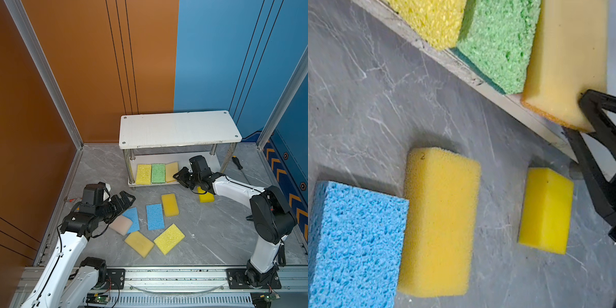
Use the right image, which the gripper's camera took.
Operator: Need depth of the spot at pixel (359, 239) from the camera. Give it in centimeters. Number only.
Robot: 26.8
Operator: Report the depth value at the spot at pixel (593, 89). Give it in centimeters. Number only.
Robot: 33.4
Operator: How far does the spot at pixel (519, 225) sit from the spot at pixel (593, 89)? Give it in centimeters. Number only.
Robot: 18.7
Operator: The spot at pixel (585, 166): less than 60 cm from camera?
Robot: yes
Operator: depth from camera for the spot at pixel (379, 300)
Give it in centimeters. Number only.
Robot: 28.1
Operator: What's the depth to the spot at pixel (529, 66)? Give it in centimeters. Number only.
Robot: 32.4
